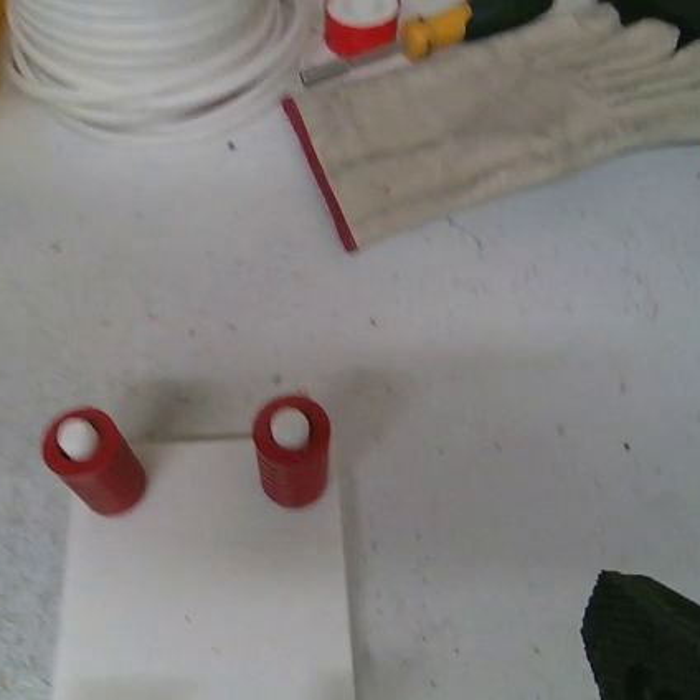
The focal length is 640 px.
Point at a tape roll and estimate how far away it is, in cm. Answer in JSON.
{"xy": [360, 25], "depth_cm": 41.6}
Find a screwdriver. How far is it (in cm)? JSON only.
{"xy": [459, 25], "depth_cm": 41.9}
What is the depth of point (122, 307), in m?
0.352
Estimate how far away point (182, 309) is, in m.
0.349
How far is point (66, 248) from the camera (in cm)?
37.4
